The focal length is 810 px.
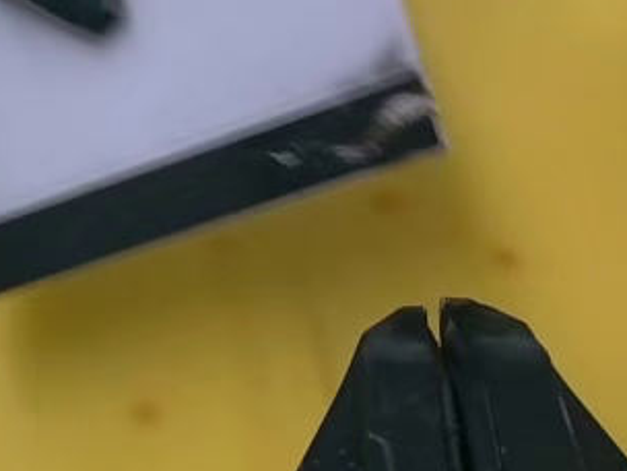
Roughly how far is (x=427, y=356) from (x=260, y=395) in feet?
0.198

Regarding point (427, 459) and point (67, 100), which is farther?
point (67, 100)

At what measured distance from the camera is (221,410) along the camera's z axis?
0.133 meters

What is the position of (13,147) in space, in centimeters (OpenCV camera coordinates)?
(-4.5, -1.3, 12.3)

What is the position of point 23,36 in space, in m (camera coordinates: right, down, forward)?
(-0.044, -0.030, 0.125)

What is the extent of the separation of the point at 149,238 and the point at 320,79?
0.034 metres

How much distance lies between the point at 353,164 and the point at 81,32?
0.151 ft

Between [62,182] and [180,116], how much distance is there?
2.0 centimetres

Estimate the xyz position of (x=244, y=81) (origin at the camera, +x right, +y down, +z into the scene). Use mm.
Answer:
(-10, -22, 118)

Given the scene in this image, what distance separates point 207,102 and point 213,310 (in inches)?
1.59

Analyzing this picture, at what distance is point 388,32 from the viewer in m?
0.115

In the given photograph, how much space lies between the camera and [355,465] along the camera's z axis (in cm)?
6.7

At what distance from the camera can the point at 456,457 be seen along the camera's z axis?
6.7 cm

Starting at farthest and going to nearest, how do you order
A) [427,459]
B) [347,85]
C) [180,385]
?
[180,385] > [347,85] > [427,459]

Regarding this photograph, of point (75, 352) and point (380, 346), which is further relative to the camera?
point (75, 352)

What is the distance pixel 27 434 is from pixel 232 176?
59 mm

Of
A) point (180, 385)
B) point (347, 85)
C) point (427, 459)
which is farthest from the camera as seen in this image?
point (180, 385)

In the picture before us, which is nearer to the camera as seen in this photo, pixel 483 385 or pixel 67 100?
pixel 483 385

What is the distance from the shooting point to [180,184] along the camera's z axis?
118 mm

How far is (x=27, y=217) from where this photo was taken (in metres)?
0.122

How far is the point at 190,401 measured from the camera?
0.443ft

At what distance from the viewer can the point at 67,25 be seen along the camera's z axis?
124mm

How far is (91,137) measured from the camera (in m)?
0.121
